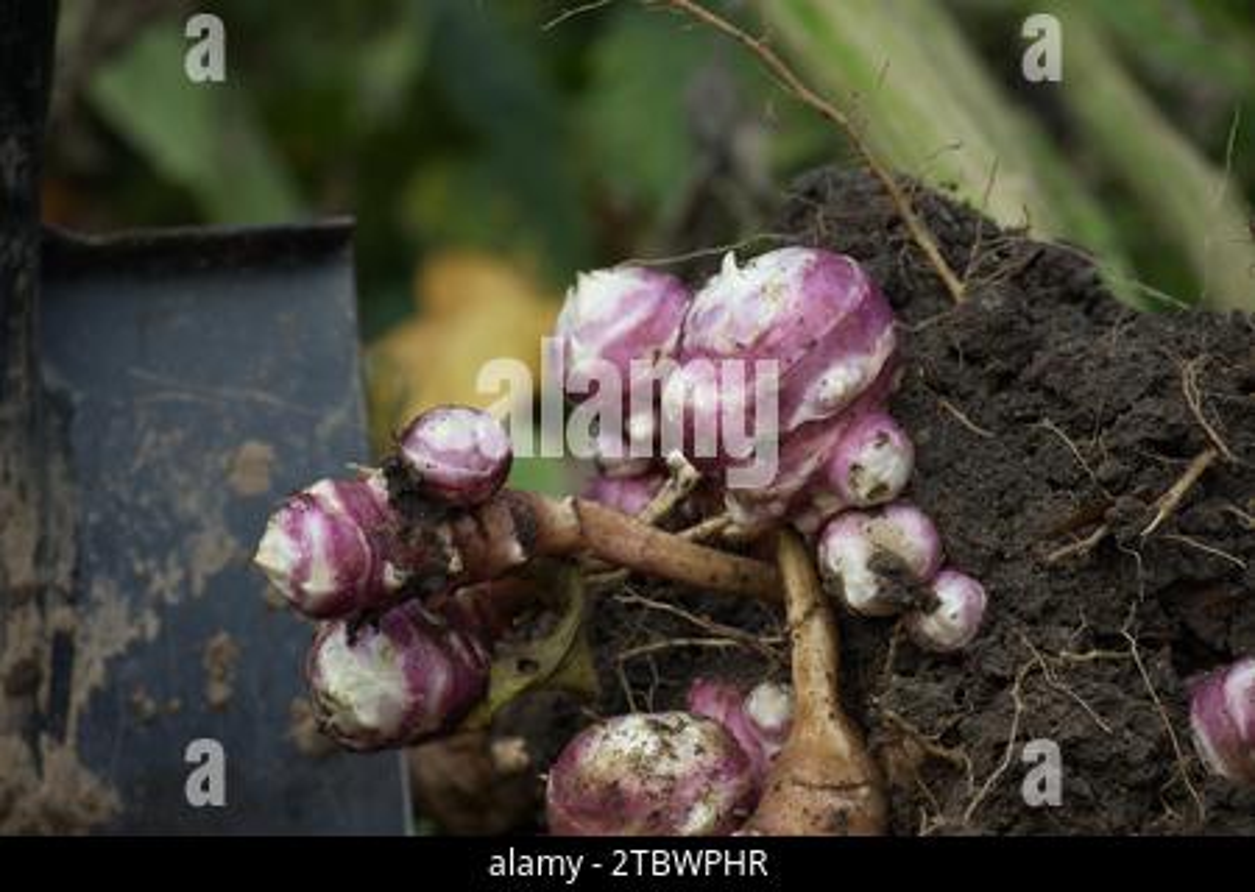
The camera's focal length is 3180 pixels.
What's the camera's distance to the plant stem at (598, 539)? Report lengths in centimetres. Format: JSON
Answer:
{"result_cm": 67.5}
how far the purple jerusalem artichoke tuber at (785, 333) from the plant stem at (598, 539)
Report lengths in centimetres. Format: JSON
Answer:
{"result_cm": 6.1}
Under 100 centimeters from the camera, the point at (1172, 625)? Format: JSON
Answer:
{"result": true}
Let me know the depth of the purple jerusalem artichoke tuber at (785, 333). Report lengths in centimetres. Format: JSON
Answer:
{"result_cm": 65.5}
